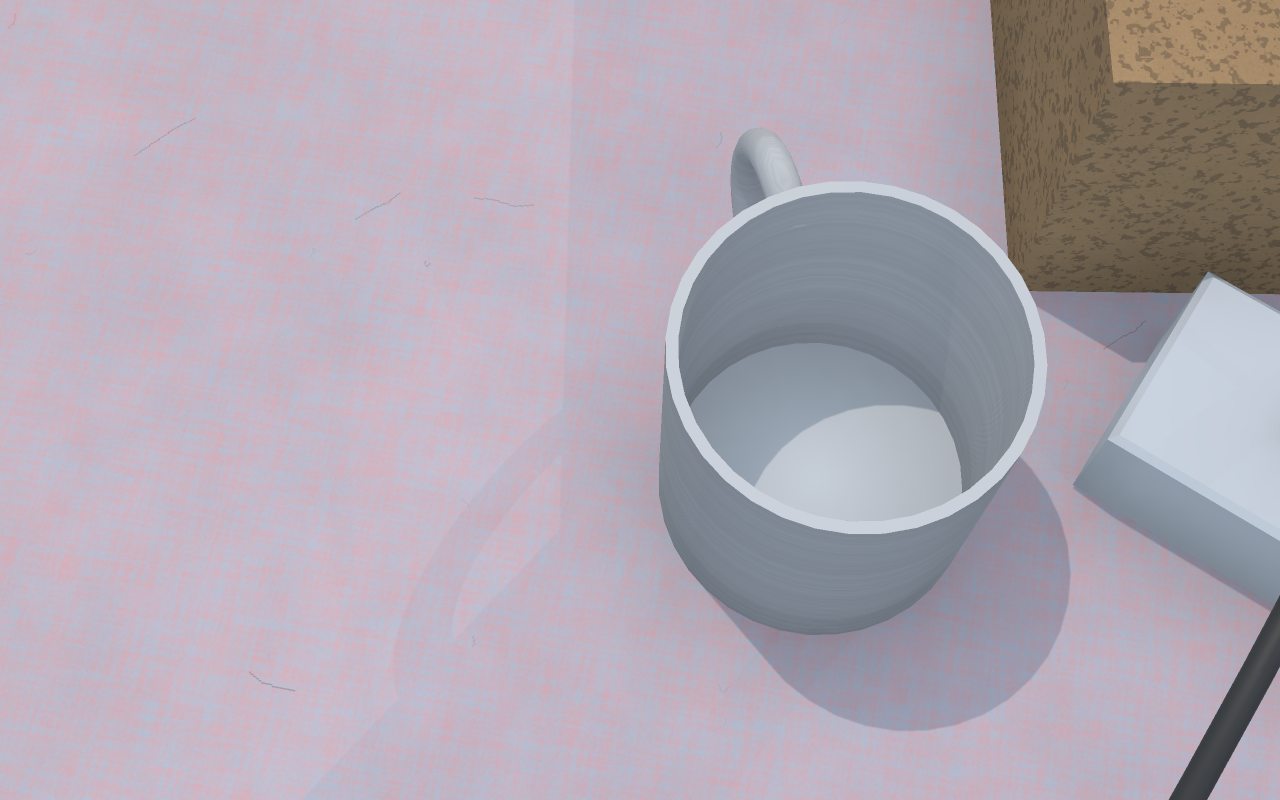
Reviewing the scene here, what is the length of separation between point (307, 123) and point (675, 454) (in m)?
0.188

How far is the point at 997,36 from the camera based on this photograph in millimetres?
552

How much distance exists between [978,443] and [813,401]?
0.054 meters

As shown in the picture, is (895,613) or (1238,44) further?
(1238,44)

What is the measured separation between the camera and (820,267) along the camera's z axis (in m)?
0.468

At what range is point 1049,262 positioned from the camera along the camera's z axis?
0.509 meters

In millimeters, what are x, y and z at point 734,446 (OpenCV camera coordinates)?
(27, 13, 506)

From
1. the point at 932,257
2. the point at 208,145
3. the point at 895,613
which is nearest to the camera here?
the point at 932,257

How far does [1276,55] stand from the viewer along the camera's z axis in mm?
554

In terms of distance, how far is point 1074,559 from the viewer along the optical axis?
0.498m

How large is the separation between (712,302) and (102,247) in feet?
0.653

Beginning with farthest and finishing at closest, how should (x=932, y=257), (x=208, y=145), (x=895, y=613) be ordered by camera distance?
(x=208, y=145)
(x=895, y=613)
(x=932, y=257)

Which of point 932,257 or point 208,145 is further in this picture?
point 208,145

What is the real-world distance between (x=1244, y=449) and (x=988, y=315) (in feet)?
0.274

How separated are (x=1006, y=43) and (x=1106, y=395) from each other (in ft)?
0.371

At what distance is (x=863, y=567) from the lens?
42.4 cm

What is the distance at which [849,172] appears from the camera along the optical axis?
1.778 ft

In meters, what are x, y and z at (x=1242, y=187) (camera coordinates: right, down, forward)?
(0.160, -0.056, 0.465)

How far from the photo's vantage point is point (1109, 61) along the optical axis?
41.9 cm

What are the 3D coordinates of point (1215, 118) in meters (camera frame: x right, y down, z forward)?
(0.142, -0.069, 0.431)

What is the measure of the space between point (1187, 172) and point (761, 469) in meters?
0.142

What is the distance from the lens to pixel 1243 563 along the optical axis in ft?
1.580
